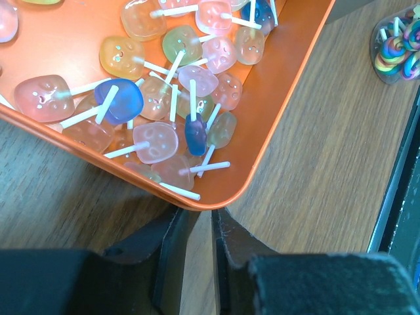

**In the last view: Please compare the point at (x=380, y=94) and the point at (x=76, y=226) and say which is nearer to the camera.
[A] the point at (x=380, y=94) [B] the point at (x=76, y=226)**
[B]

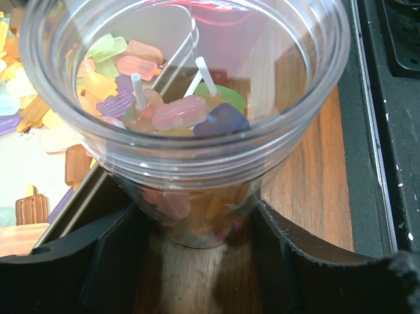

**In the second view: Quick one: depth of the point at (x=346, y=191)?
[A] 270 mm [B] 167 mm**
[B]

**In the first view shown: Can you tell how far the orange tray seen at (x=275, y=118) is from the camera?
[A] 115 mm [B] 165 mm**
[A]

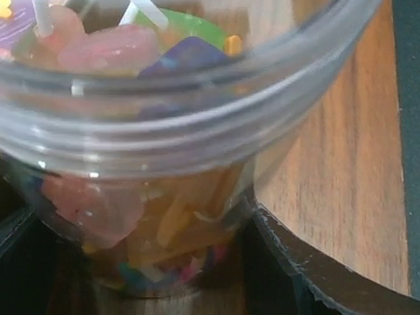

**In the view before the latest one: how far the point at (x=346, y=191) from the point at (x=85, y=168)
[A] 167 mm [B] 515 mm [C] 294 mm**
[A]

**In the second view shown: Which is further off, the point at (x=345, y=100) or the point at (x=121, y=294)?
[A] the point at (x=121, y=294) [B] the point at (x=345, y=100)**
[B]

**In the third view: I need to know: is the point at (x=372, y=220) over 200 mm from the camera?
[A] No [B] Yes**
[A]

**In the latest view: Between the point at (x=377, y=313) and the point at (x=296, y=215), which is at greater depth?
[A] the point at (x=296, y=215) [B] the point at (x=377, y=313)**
[A]

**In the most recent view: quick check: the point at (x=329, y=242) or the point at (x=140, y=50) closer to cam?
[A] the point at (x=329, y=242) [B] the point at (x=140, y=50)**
[B]

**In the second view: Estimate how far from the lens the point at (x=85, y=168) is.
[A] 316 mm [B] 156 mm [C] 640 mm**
[B]

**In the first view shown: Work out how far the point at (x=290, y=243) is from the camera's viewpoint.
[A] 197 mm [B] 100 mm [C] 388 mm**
[A]

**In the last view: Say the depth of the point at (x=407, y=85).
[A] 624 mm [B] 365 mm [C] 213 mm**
[C]

